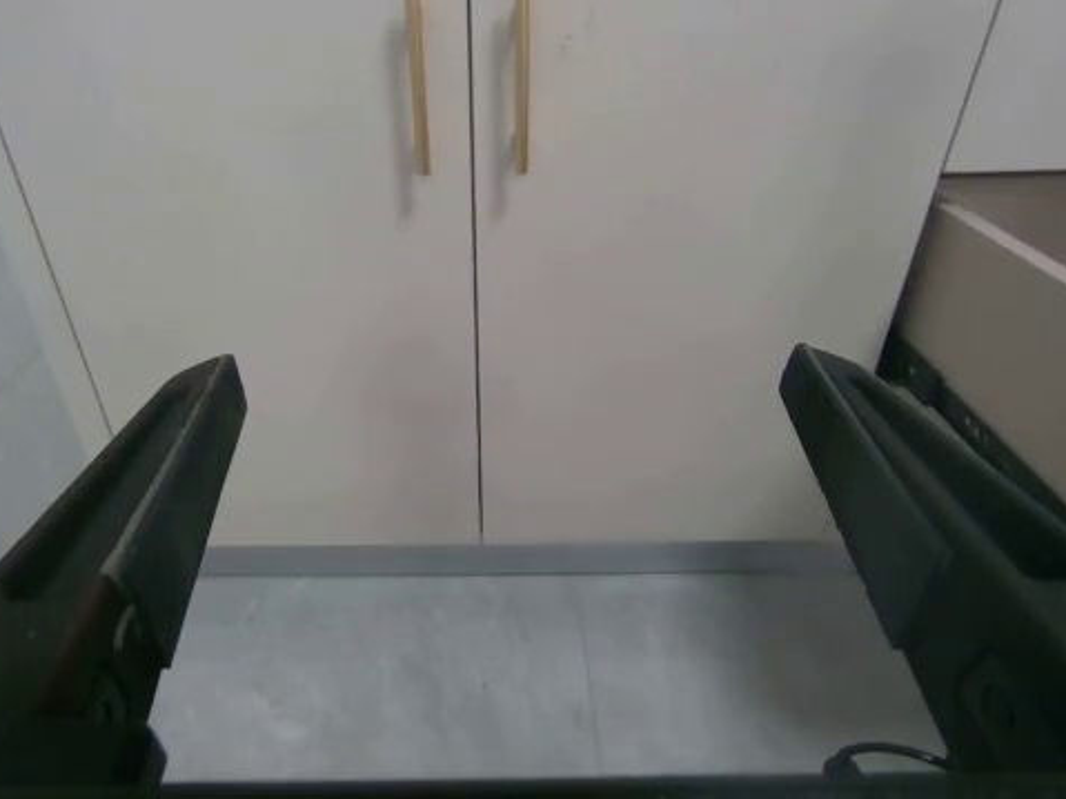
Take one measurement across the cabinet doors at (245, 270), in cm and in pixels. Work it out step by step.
Real span ≈ 39.2 cm
Edges: (55, 274), (473, 266)
Span in pixels = √((473 − 55)² + (274 − 266)²) = 418 px
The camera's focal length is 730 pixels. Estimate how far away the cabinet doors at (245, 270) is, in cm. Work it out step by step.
Depth = focal length × real span / span in pixels = 730 × 39.2 / 418 = 68.5 cm
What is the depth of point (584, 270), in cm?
68.6
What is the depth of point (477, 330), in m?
0.72
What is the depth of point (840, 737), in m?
0.82
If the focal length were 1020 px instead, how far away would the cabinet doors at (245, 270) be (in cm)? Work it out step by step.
Depth = focal length × real span / span in pixels = 1020 × 39.2 / 418 = 95.7 cm
